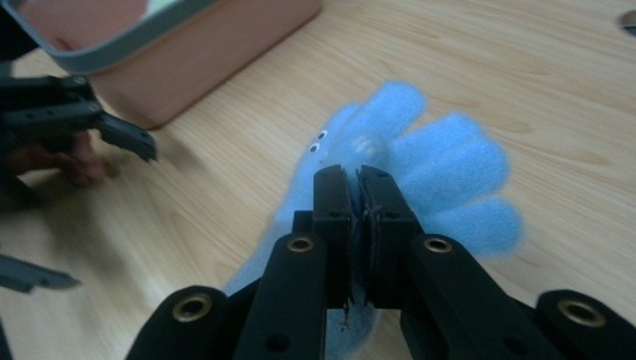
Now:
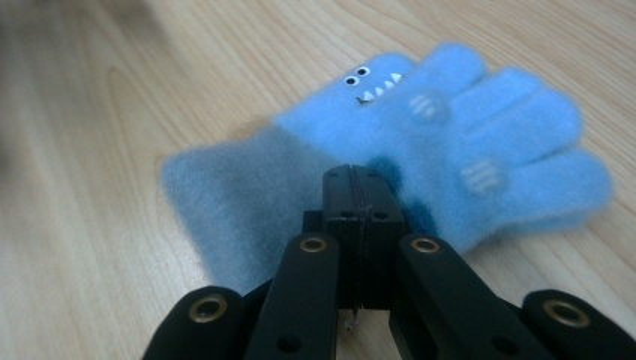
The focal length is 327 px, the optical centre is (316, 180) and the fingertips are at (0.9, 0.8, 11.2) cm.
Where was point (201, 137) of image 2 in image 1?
[241, 246]
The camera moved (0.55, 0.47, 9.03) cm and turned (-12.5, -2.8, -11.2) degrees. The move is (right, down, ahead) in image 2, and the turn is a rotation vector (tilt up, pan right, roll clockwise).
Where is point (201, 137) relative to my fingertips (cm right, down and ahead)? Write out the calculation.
In image 1: (241, 246)
Lens distortion: small
Corrected for the turn = (241, 246) rotated by (12.5, 2.8, 11.2) degrees = (254, 160)
Shift in x = 254 − 201 = 53 px
Pixels from centre = 254 − 316 = -62 px
Depth = (focal length × move right − pixels from centre × move ahead) / shift = (327 × 0.55 − (-62) × 9.03) / 53 = (179.85 − (-559.86)) / 53 = 739.71 / 53 = 14.0 cm
Right of the camera = (x − centre x) × depth / focal length = (201 − 316) × 14.0 / 327 = -4.9 cm
Down from the camera = (y − centre y) × depth / focal length = (137 − 180) × 14.0 / 327 = -1.8 cm
Offset = (right, down, depth) − fingertips = (-4.9, -1.8, 14.0) − (0.9, 0.8, 11.2) = (-5.8, -2.6, 2.8) cm
Between the fingers? no
